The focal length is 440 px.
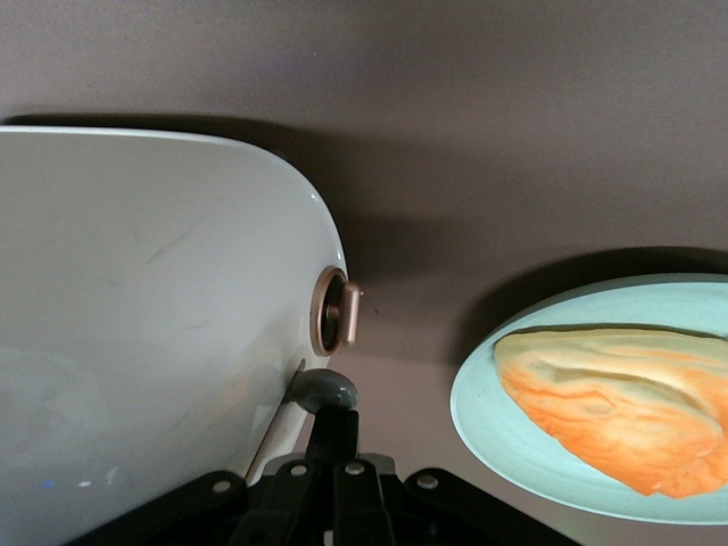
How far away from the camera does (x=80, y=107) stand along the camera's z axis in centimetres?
20.9

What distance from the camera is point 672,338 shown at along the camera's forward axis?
0.195 meters

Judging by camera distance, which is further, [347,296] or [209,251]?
[347,296]

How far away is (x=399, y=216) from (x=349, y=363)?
123 mm

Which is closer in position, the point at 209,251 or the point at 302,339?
the point at 209,251

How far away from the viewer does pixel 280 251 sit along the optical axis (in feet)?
0.525

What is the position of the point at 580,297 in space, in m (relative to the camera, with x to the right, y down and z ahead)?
(0.089, 0.010, 0.183)

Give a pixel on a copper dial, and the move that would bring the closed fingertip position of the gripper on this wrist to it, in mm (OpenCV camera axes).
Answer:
(338,313), offset (-3, -36, 34)

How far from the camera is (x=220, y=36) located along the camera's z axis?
17.0 centimetres

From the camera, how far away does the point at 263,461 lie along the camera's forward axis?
0.143 meters

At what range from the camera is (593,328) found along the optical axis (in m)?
0.211

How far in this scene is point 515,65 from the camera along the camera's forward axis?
0.151 m

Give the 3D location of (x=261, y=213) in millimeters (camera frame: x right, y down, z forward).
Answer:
(-39, -22, 160)

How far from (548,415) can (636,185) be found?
0.111 metres

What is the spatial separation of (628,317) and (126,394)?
202mm

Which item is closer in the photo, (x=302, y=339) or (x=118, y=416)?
(x=118, y=416)

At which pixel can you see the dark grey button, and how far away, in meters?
(321, 390), 0.152 meters

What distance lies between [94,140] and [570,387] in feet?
0.778

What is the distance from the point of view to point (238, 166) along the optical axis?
170 millimetres
